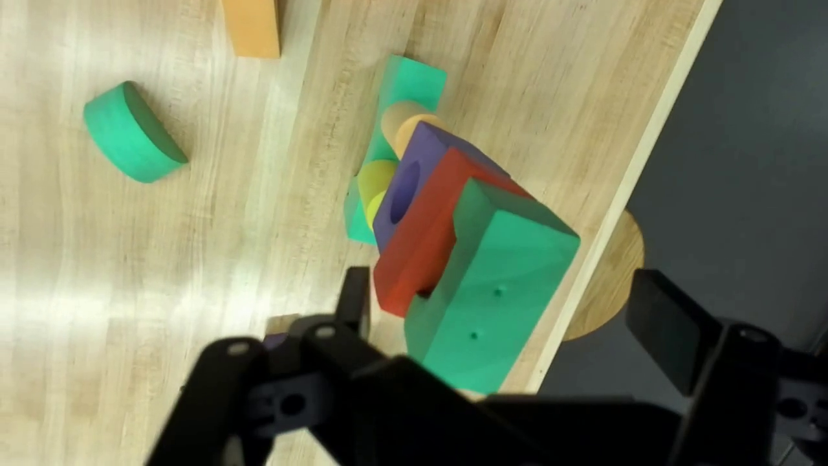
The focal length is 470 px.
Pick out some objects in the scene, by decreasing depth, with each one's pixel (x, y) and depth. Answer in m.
1. round wooden stool: [608, 290]; 1.016 m
2. orange block: [252, 25]; 0.369 m
3. green rectangular block: [403, 78]; 0.359 m
4. yellow cylinder: [374, 178]; 0.347 m
5. yellow cylinder: [399, 122]; 0.313 m
6. purple block with hole: [428, 144]; 0.259 m
7. orange block: [414, 259]; 0.207 m
8. green rectangular block: [510, 254]; 0.170 m

